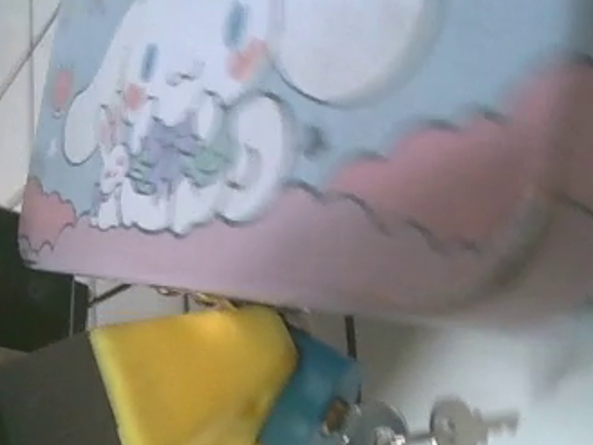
Pixel (241, 56) to pixel (537, 196), how far?
(A) 13.8 cm
(B) 6.4 cm
=> (B)
Guess how far pixel (469, 400) is from the lens.
(A) 70.8 cm
(B) 35.4 cm
(C) 8.9 cm
(D) 17.7 cm
=> (D)
distance pixel (17, 304) and pixel (483, 212)
(A) 15.8 cm
(B) 9.4 cm
(C) 26.3 cm
(D) 5.6 cm
=> (A)
Depth comparison between pixel (17, 304) and pixel (537, 196): which is farther?
(A) pixel (537, 196)
(B) pixel (17, 304)
=> (B)
Which is more close to camera, pixel (241, 56) or pixel (384, 261)?
(A) pixel (241, 56)
(B) pixel (384, 261)
=> (B)
Please report the distance between the lens and pixel (483, 212).
(A) 7.8 cm
(B) 13.4 cm
=> (A)
What depth would a depth sensor at the camera report for pixel (425, 66)?
(A) 8.8 cm
(B) 4.9 cm
=> (A)
What's the as-the-crow-flies distance from pixel (384, 261) to pixel (425, 66)?
=> 2.4 cm
